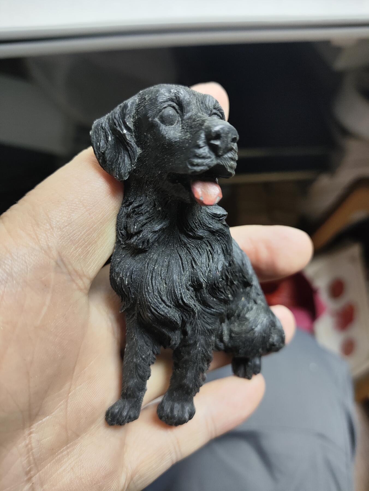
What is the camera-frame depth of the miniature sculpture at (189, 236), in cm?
11.6
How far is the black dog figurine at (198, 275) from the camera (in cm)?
11.6
